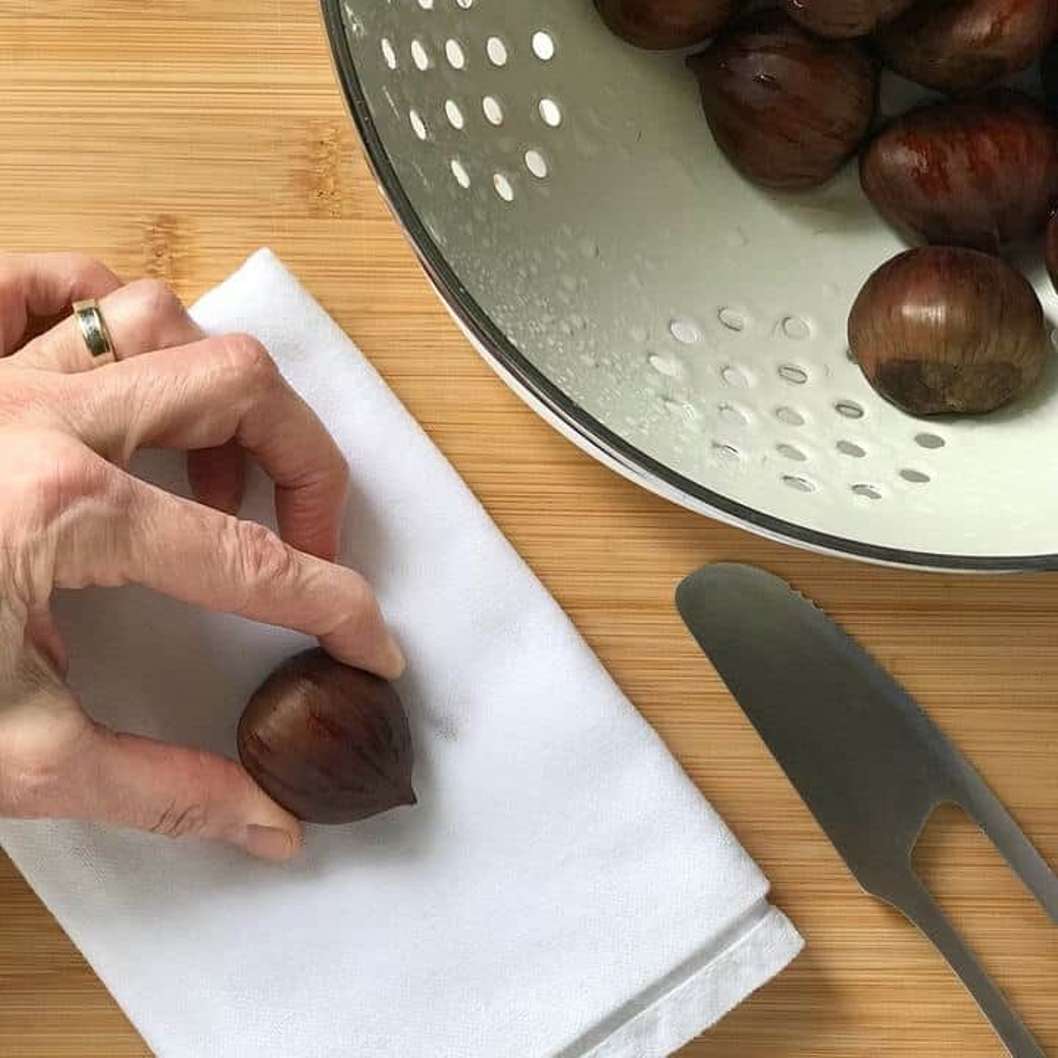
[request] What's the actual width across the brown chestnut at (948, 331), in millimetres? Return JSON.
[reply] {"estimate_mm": 36}
